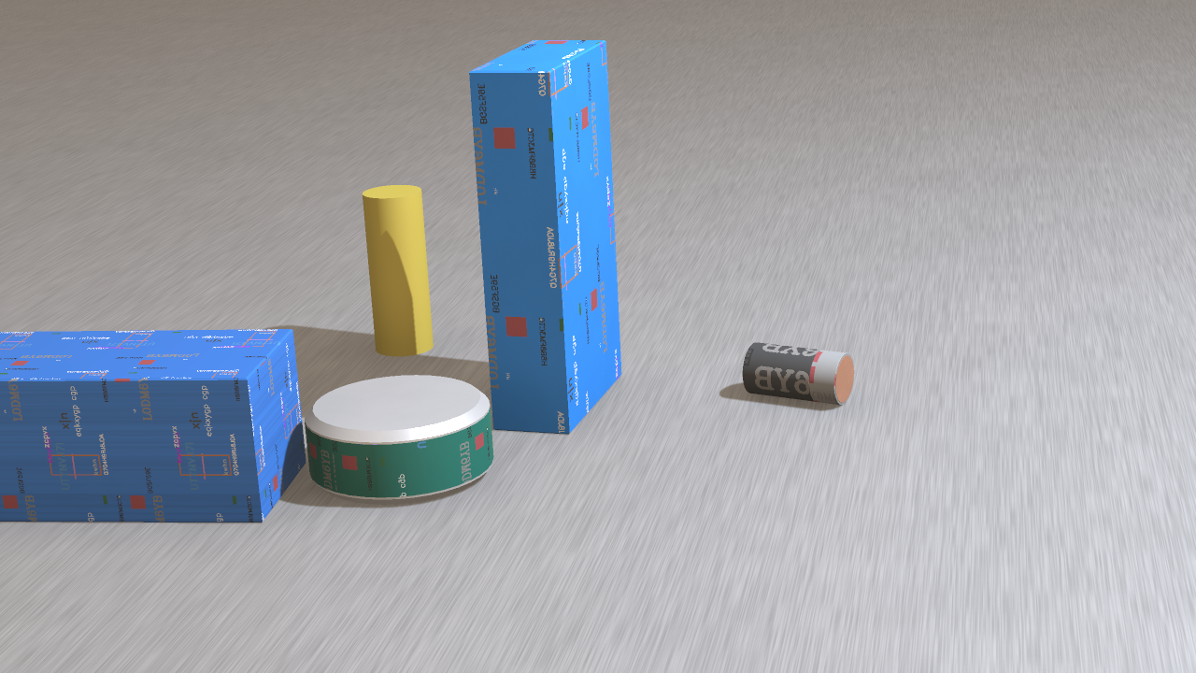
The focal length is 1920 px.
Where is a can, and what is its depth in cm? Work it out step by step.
Pixel: (399, 439)
Edge pixels: (307, 446), (492, 432)
Span in pixels = sqrt((492 - 307)**2 + (446 - 432)**2) = 186 px
Actual span ~ 8.3 cm
Depth = focal length * actual span / span in pixels = 1920 * 8.3 / 186 = 85.7 cm
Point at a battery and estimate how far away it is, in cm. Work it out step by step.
Pixel: (798, 373)
Edge pixels: (743, 367), (853, 380)
Span in pixels = sqrt((853 - 743)**2 + (380 - 367)**2) = 111 px
Actual span ~ 5.5 cm
Depth = focal length * actual span / span in pixels = 1920 * 5.5 / 111 = 95.1 cm
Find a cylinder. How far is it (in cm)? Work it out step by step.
Pixel: (398, 270)
Edge pixels: (391, 185), (404, 355)
Span in pixels = sqrt((404 - 391)**2 + (355 - 185)**2) = 170 px
Actual span ~ 9.4 cm
Depth = focal length * actual span / span in pixels = 1920 * 9.4 / 170 = 106.2 cm
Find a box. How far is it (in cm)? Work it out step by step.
Pixel: (547, 232)
Edge pixels: (536, 40), (555, 433)
Span in pixels = sqrt((555 - 536)**2 + (433 - 40)**2) = 393 px
Actual span ~ 19.3 cm
Depth = focal length * actual span / span in pixels = 1920 * 19.3 / 393 = 94.3 cm
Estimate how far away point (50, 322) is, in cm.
116.3
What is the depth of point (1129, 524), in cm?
79.7
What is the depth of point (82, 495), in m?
0.85
